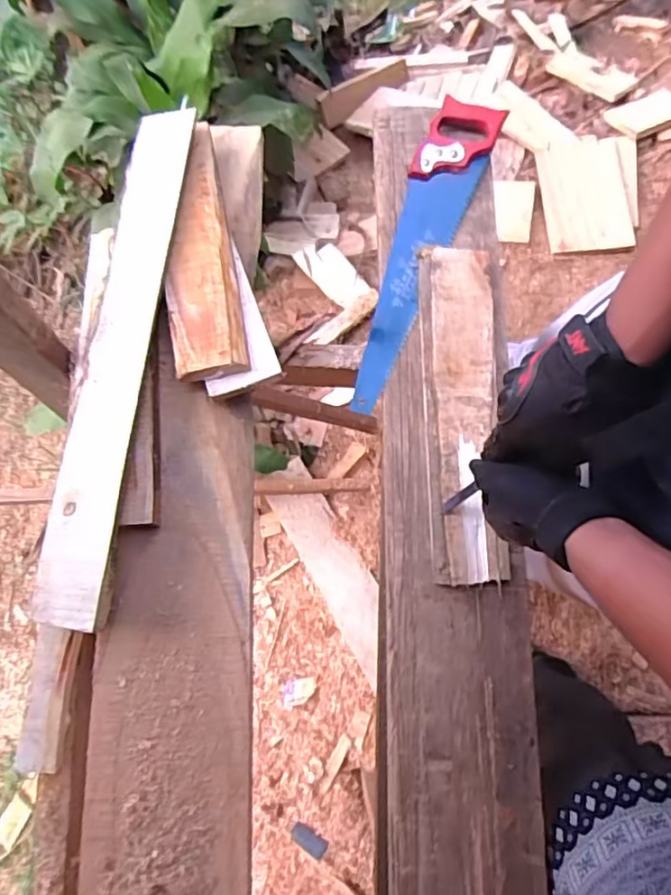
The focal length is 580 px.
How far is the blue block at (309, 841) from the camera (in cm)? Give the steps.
Opposite edges: (292, 826), (325, 854)
True span ≈ 9.0 cm
Apparent span = √((325 - 292)² + (854 - 826)²) = 43 px
Depth = focal length · true span / apparent span = 580 · 9.0 / 43 = 121.4 cm
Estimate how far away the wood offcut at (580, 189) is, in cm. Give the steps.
Opposite edges: (586, 138), (586, 253)
True span ≈ 29.9 cm
Apparent span = 253 - 138 = 115 px
Depth = focal length · true span / apparent span = 580 · 29.9 / 115 = 150.8 cm
